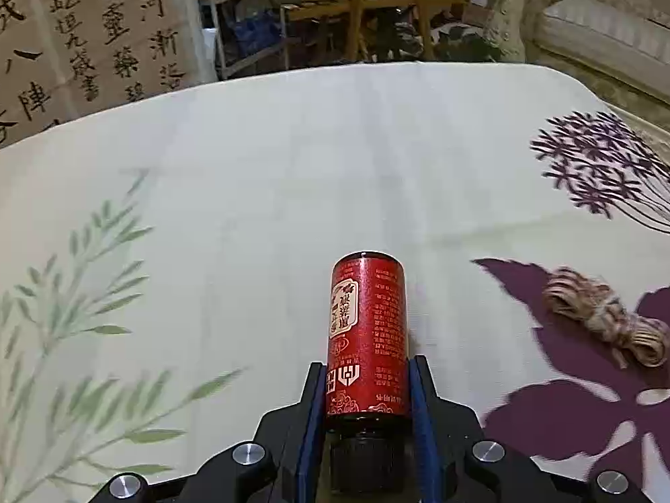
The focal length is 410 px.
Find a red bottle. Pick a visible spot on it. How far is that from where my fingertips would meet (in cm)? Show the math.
Where the fingertips would meet: pixel (365, 380), depth: about 13.1 cm
Red bottle: pixel (367, 405), depth: about 9.9 cm
Forward = object depth - fingertip depth = 9.9 - 13.1 = -3.2 cm
Right of the fingertips: about 0.0 cm
Down from the fingertips: about -0.2 cm
Total distance = sqrt(forward^2 + right^2 + down^2) = sqrt((-3.2)^2 + 0.0^2 + (-0.2)^2) = 3.2 cm
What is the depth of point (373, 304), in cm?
11.6
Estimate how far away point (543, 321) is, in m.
0.144
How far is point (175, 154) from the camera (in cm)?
22.2
